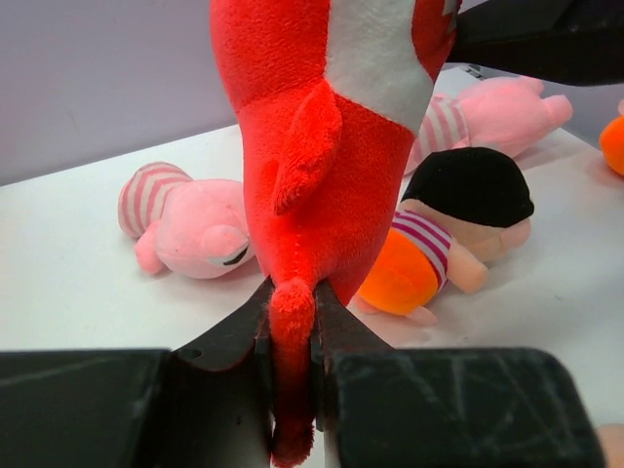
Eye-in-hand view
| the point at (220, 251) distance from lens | 31 cm |
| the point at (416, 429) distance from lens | 3 cm |
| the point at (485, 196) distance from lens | 30 cm |
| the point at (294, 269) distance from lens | 12 cm |
